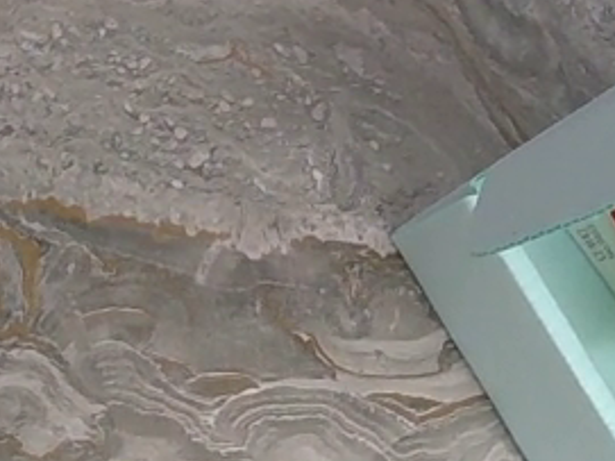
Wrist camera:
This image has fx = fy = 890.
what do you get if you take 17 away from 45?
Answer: taking 17 away from 45 leaves 28.
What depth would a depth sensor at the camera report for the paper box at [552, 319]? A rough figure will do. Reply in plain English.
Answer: The paper box at [552, 319] has a depth from the camera of 21 cm.
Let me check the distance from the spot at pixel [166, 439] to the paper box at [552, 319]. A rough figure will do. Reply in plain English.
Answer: From the spot at pixel [166, 439] to the paper box at [552, 319] it is 9 cm.
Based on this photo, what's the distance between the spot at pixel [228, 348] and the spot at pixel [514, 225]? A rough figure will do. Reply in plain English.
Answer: The segment joining the spot at pixel [228, 348] and the spot at pixel [514, 225] has a length of 8 cm.
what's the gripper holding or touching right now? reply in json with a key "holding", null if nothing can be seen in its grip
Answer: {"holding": null}
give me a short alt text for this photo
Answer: pale green box on a swirly marble-look surface
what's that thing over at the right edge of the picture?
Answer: a pale green open box
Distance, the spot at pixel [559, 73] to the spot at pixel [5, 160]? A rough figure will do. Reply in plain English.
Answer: The actual distance between the spot at pixel [559, 73] and the spot at pixel [5, 160] is close to 18 cm.
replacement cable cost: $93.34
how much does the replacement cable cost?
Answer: $93.34
